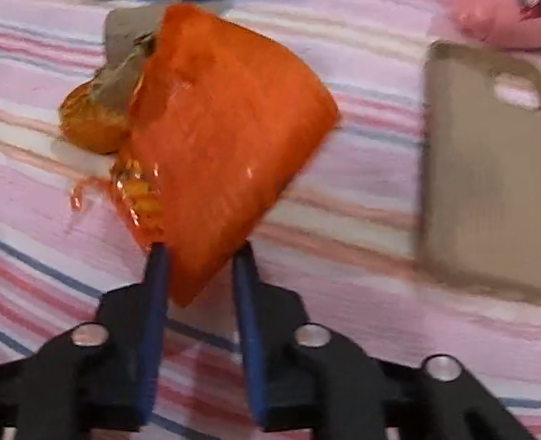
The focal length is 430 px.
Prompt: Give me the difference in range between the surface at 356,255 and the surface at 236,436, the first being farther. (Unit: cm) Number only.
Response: 3.6

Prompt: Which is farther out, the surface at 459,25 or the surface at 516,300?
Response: surface at 459,25

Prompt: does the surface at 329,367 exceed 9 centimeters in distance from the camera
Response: no

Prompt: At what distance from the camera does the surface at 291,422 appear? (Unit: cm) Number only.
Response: 7.2

